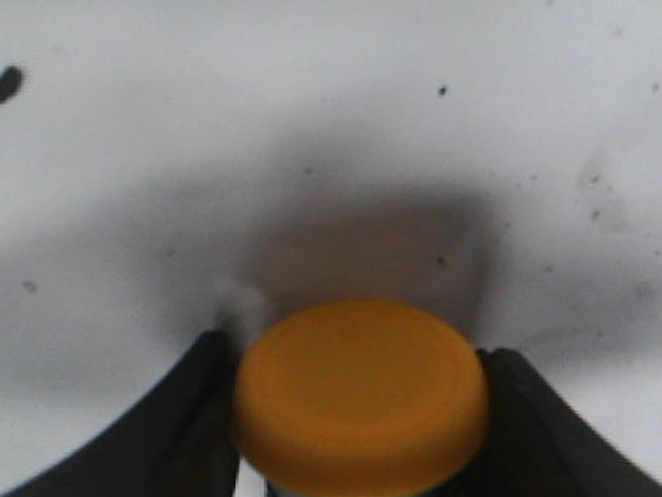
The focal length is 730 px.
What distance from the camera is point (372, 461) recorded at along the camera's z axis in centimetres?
9.4

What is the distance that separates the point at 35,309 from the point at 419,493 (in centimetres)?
6.5

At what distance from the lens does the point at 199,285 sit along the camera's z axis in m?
0.118

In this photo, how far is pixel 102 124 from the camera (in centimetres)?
10.5

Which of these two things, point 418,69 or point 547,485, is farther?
point 418,69

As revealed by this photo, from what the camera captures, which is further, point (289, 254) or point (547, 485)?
point (289, 254)

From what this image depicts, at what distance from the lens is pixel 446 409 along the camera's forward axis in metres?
0.099

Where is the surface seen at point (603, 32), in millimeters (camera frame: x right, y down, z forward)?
(40, -32, 106)

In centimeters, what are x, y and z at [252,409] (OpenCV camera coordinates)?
(-1.1, 2.2, 10.1)

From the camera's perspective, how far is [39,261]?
0.113 metres

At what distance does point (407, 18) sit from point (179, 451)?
0.065 metres

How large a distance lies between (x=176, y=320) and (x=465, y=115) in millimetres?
57

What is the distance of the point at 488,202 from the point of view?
0.117 metres

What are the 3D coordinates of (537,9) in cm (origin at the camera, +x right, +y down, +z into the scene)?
(3.0, -3.4, 10.4)

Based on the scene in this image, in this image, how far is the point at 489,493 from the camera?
0.340ft

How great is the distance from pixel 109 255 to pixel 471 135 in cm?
5.9

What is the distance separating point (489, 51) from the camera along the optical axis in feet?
0.347

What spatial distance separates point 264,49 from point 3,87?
3.5 cm

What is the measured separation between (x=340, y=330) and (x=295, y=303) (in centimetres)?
1.3

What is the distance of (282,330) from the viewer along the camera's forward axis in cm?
11.2
